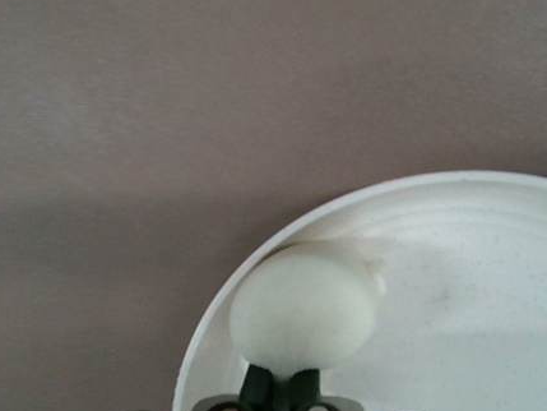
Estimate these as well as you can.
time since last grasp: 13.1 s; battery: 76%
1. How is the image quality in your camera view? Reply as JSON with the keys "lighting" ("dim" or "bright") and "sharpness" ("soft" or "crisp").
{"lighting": "dim", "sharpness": "soft"}
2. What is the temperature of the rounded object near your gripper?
Can't tell from the photo.
3. What's the distance from my viewpoint to the point at pixel (304, 309) (cm)? Just the number.
14.4
4. What depth would a depth sensor at the camera report for point (450, 328) (cm)? Just the number.
16.9
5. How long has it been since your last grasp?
13.1 s
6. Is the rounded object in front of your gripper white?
Yes, it's white.
